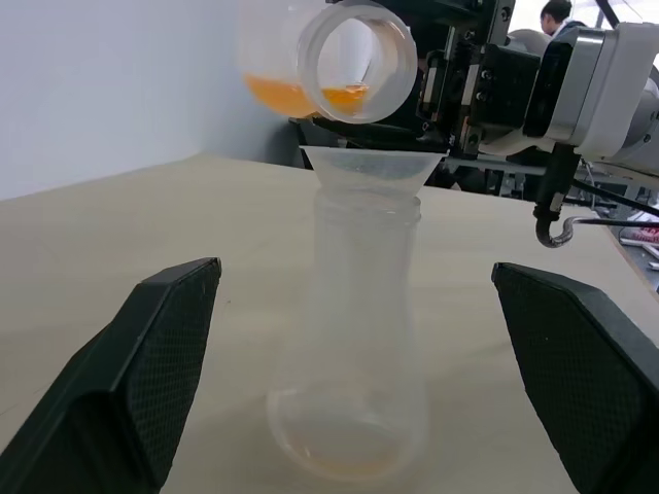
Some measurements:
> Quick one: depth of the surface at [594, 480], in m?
approximately 0.065 metres
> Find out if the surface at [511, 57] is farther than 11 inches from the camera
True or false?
false
